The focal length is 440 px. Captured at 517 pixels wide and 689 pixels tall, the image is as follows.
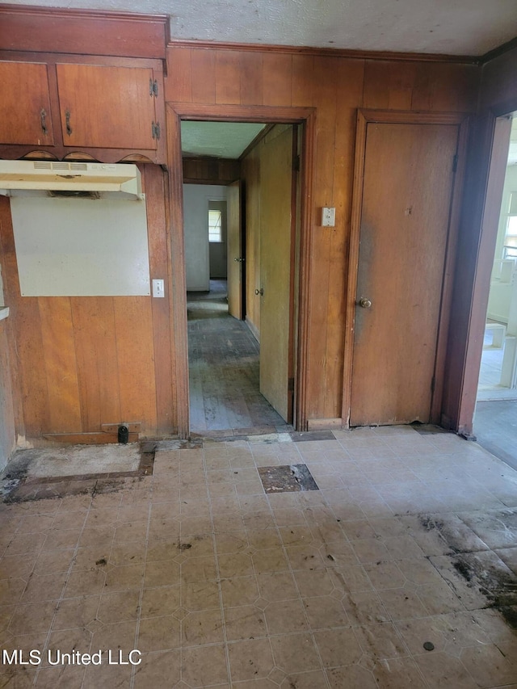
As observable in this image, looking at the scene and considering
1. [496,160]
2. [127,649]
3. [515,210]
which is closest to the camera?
[127,649]

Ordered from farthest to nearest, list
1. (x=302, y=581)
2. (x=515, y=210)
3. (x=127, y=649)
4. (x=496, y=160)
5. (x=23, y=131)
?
(x=515, y=210), (x=496, y=160), (x=23, y=131), (x=302, y=581), (x=127, y=649)

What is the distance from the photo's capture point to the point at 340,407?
3.17 meters

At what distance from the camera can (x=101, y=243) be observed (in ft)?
8.88

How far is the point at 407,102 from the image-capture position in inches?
109

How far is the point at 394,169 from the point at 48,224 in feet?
7.18

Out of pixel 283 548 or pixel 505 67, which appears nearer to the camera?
pixel 283 548

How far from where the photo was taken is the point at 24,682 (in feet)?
4.57

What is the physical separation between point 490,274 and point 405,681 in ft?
7.80

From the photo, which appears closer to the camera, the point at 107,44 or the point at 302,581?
the point at 302,581

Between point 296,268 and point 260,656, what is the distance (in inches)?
88.4

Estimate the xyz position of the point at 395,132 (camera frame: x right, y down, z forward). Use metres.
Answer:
(0.87, -1.35, 2.82)

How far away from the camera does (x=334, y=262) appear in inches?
116

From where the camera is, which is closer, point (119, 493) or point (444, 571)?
point (444, 571)

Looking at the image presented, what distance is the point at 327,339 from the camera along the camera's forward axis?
305cm

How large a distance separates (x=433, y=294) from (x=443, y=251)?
0.97ft

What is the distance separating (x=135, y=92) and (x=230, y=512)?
7.26 ft

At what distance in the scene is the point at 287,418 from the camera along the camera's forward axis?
327 centimetres

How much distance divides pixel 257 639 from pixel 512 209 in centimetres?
714

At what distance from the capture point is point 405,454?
283cm

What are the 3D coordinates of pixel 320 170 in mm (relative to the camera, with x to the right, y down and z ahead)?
(392, -1102, 2811)

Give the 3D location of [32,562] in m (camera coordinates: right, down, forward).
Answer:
(-0.96, 0.93, 1.88)

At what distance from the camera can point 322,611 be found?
166 cm
